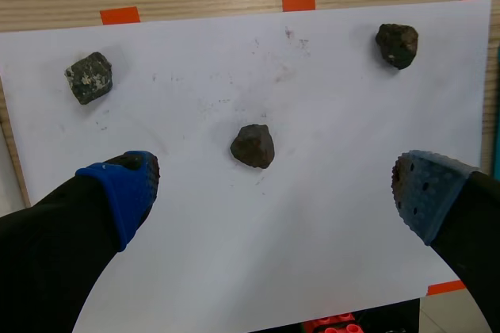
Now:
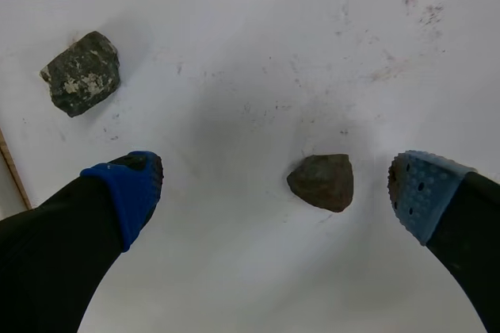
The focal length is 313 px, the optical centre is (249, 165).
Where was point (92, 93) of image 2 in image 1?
[97, 87]
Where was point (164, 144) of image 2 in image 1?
[142, 130]
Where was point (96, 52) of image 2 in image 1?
[100, 62]
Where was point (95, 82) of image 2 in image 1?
[100, 80]
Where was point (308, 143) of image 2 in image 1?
[242, 124]
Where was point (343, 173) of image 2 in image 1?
[265, 135]
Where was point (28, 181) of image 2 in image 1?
[27, 167]
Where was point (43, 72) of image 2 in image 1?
[67, 71]
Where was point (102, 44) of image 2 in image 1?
[103, 58]
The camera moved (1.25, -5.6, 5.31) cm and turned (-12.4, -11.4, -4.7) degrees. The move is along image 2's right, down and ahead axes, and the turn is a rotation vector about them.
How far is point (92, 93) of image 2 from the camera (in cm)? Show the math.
Same point in image 1: (97, 87)
Lens distortion: small
Without the rotation = (97, 87) rotated by (12.4, 11.4, 4.7) degrees = (169, 8)
Disparity in y = 8 - 93 = -85 px
Pixels from centre = 8 - 165 = -157 px
Depth = (focal length × move down - pixels from centre × move ahead) / disparity = (313 × (-5.6) - (-157) × 5.31) / (-85) = (-1752.8 - (-833.67)) / (-85) = -919.13 / (-85) = 10.8 cm
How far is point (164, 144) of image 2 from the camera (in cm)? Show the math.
Same point in image 1: (142, 130)
Lens distortion: small
Without the rotation = (142, 130) rotated by (12.4, 11.4, 4.7) degrees = (210, 55)
Disparity in y = 55 - 144 = -89 px
Pixels from centre = 55 - 165 = -110 px
Depth = (focal length × move down - pixels from centre × move ahead) / disparity = (313 × (-5.6) - (-110) × 5.31) / (-89) = (-1752.8 - (-584.1)) / (-89) = -1168.7 / (-89) = 13.1 cm
